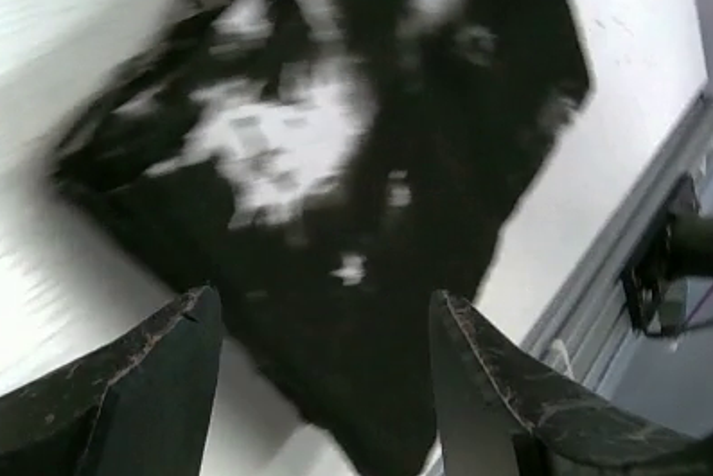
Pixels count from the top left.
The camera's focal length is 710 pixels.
(1) Ignoring left-right and up-down, how far ahead of the fingers along the gripper's axis is the fabric at x=322, y=144?
Solution: Looks like 12.6 cm.
